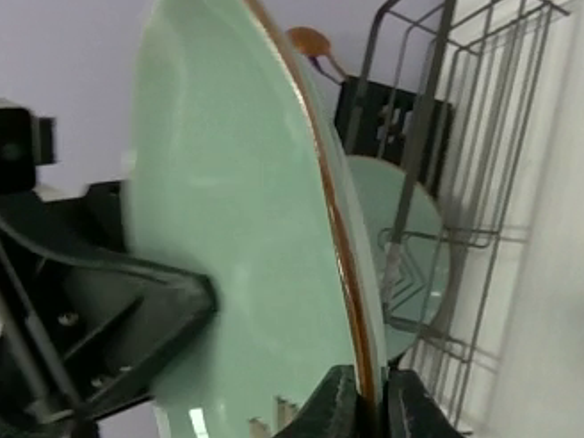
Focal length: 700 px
Operator: So how far away from us is the point at (567, 63) in this picture? Tell me briefly.
Robot: Approximately 55.1 cm.
Operator: Camera distance of the point at (127, 401)? Tell me briefly.
Robot: Roughly 28.1 cm.
Operator: From the camera's point of view, is the point at (43, 98) or the point at (132, 230) farther away? Answer in a sentence.
Robot: That's the point at (43, 98).
Operator: The point at (556, 223) — depth? Answer in a sentence.
Robot: The camera is 51.1 cm from the point at (556, 223).
Operator: How far is the point at (43, 98) to the point at (567, 63)? Tell me briefly.
Robot: Approximately 56.1 cm.
Operator: How far does the point at (170, 177) lie from the point of view of this shot? Answer in a sentence.
Robot: I'd estimate 25.3 cm.
Operator: Give me the depth of the point at (488, 155). Answer in a sentence.
Robot: It's about 65.5 cm away.
